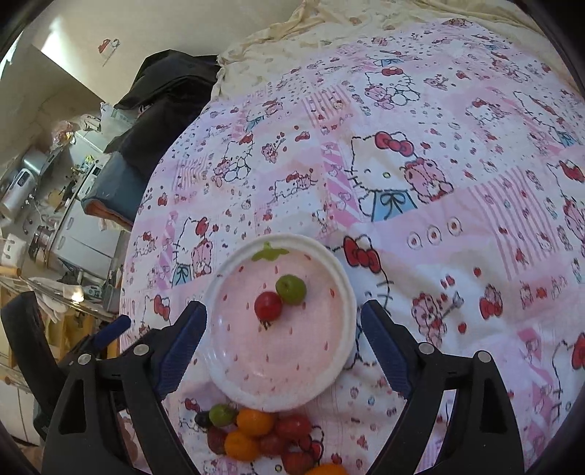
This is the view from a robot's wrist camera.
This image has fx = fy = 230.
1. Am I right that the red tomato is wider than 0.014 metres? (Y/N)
Y.
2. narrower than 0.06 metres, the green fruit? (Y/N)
Y.
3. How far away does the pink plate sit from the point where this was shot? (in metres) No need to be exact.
0.22
